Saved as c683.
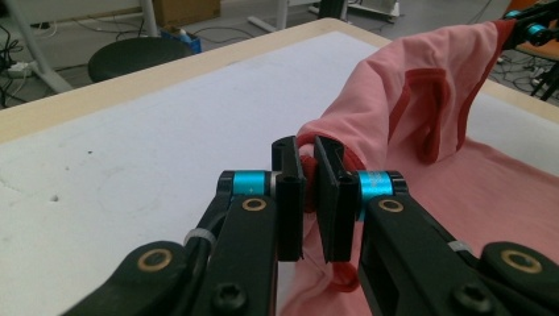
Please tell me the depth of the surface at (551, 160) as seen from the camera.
33.3 centimeters
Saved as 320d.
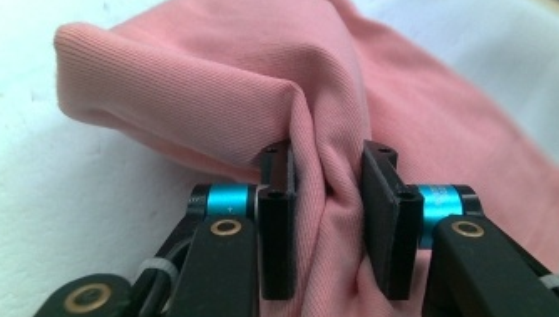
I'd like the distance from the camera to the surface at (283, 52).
10.9 centimeters
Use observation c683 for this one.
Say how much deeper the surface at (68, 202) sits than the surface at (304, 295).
3.2 centimeters
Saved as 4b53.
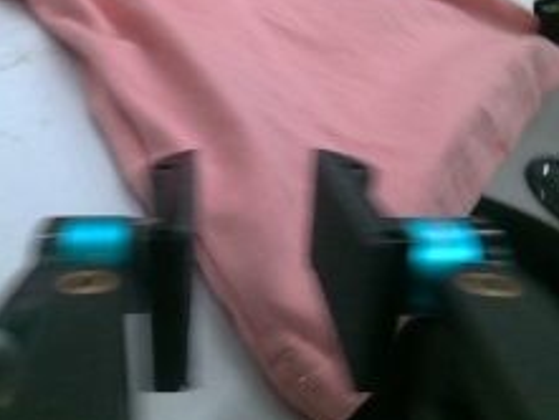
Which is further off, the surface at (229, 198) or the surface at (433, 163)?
the surface at (433, 163)
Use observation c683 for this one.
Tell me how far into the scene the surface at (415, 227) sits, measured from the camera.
6.4 centimeters
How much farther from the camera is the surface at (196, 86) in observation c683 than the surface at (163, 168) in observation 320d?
21.3 centimeters
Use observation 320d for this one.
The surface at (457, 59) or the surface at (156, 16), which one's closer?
the surface at (156, 16)
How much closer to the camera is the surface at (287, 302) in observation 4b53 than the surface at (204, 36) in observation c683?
189.7 centimeters
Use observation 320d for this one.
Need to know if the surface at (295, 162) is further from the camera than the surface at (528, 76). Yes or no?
no
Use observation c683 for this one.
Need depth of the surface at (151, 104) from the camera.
32.1 centimeters
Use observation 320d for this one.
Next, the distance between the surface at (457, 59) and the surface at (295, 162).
20.5 centimeters
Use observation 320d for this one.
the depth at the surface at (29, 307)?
10.6 centimeters
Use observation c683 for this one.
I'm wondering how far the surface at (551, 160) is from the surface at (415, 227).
39.5 centimeters
